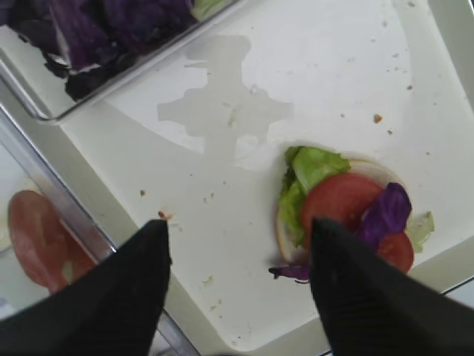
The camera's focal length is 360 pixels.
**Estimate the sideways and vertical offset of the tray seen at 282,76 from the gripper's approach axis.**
right 0.028 m; up 0.037 m

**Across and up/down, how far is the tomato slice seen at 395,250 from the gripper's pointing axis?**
right 0.101 m; down 0.068 m

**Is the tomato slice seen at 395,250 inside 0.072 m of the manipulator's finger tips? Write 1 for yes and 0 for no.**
0

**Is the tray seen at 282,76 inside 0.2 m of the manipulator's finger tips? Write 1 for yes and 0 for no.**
1

